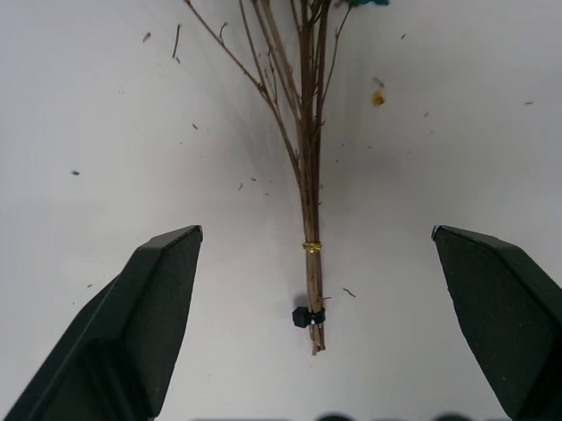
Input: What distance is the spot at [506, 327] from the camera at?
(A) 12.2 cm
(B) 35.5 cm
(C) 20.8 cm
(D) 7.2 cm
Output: D
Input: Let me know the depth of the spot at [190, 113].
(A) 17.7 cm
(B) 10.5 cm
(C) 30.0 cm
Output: A
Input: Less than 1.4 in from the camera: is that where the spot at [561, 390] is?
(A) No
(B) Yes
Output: A
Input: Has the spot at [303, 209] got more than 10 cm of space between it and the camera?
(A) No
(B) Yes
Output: B
